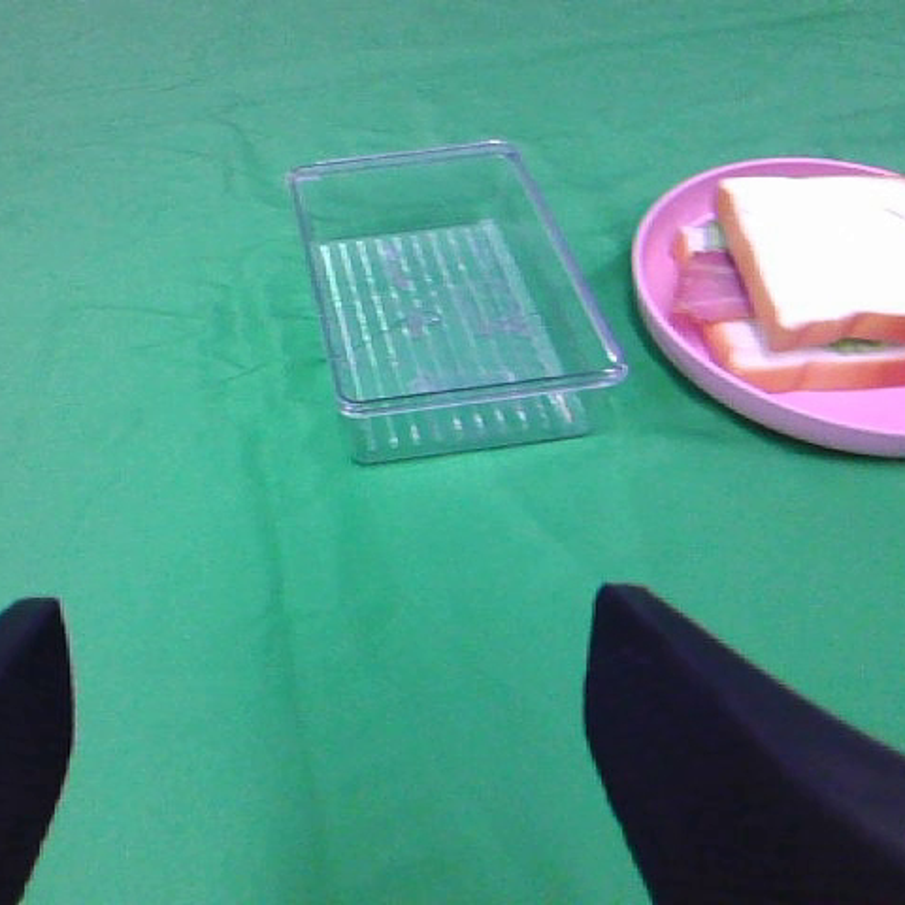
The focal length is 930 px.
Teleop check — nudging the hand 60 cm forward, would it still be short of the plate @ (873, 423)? No
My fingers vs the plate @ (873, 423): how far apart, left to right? The arm's lateral step to align the jaws with the plate @ (873, 423) is 27.1 cm to the right.
